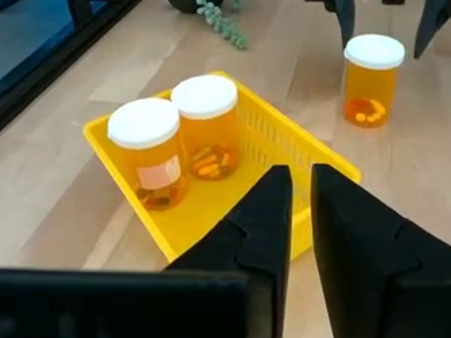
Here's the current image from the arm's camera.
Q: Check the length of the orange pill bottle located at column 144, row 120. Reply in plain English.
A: Best guess, 73 mm.
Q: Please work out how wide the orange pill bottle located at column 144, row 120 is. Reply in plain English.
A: My estimate is 36 mm.
